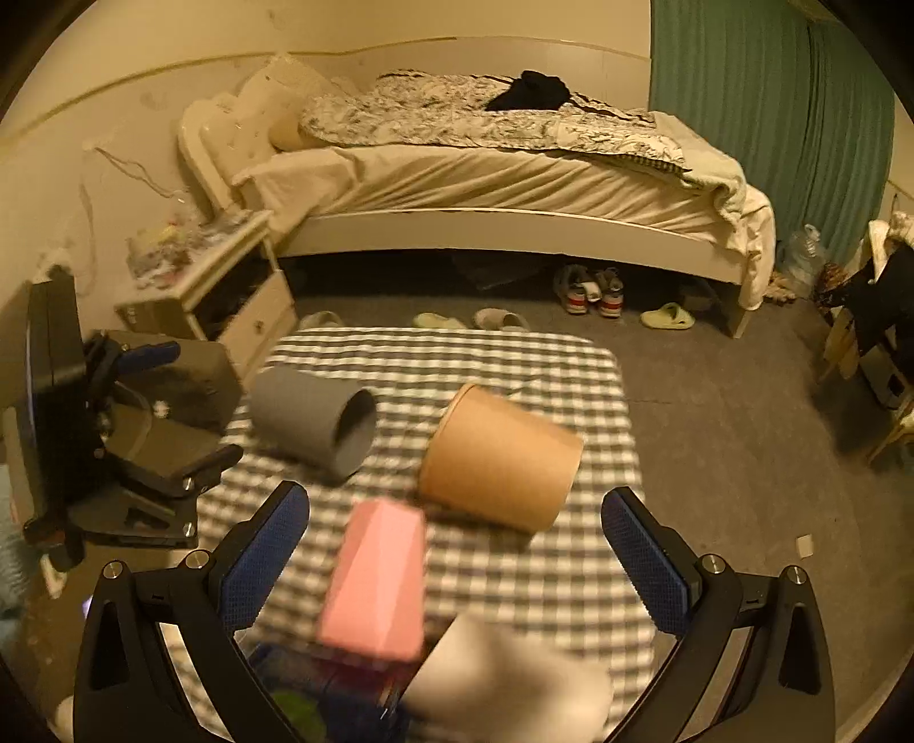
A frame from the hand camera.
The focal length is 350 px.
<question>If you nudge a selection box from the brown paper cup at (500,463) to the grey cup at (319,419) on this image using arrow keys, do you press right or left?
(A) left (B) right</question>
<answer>A</answer>
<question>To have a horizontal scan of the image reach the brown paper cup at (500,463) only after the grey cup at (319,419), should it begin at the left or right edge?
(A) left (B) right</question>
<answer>A</answer>
